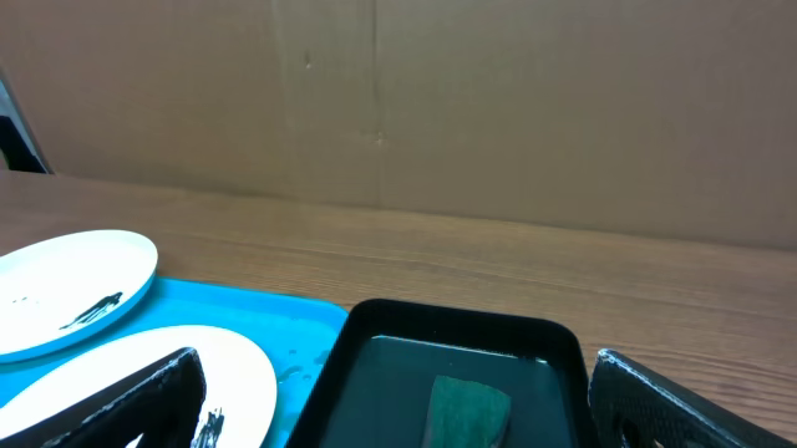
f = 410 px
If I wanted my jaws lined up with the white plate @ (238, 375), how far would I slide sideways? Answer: Lining my fingers up with the white plate @ (238, 375) takes a sideways move of 12.2 cm to the left.
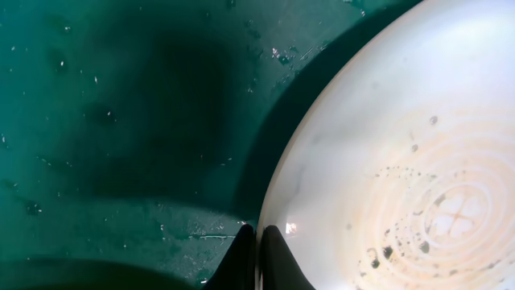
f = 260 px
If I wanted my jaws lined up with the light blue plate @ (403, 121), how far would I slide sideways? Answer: Lining my fingers up with the light blue plate @ (403, 121) takes a sideways move of 6.0 cm to the right.
